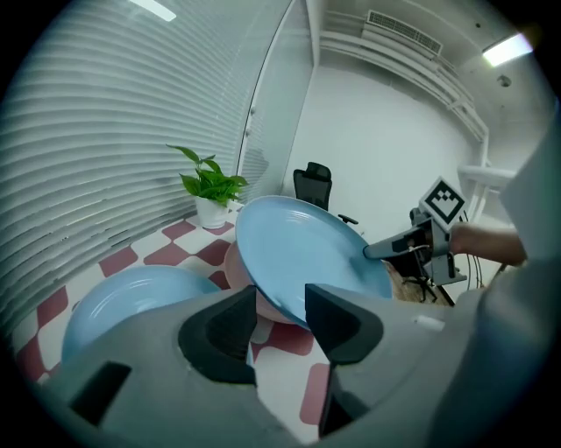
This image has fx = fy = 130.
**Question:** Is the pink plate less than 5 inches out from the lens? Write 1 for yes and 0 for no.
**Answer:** 0

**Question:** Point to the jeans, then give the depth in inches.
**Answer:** I don't see the jeans anywhere in the frame.

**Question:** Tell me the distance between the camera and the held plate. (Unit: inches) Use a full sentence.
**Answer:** The range from the camera to the held plate is 7.7 inches.

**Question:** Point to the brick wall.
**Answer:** I don't see the brick wall anywhere in the frame.

